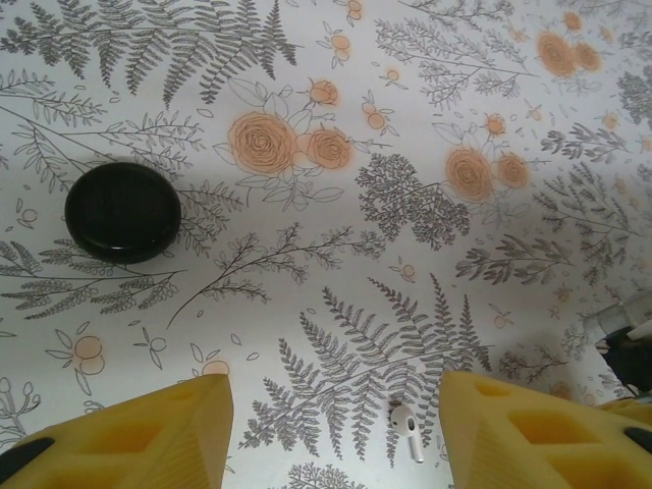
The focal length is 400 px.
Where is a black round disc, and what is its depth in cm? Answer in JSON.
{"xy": [123, 209], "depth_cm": 18.0}
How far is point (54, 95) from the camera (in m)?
0.200
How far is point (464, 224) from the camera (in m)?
0.270
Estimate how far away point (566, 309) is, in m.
0.284
